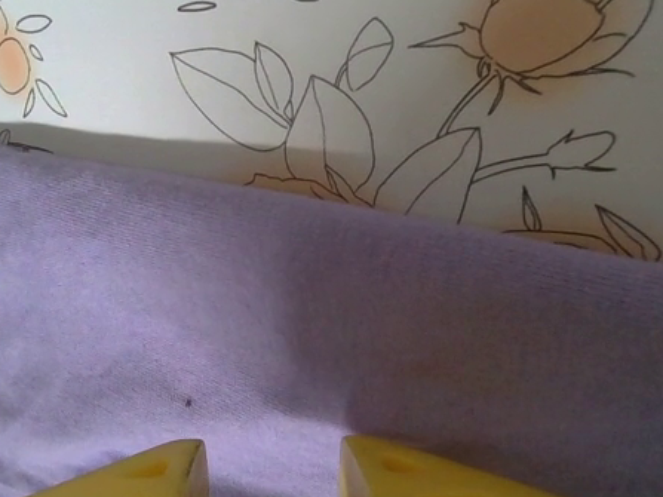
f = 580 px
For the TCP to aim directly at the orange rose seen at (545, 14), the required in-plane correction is 3.2cm to the right and 6.7cm up.
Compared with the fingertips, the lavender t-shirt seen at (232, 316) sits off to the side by 0.7cm to the left.
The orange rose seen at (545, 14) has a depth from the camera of 6.8cm.
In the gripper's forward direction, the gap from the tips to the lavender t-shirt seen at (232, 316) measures 1.7cm.
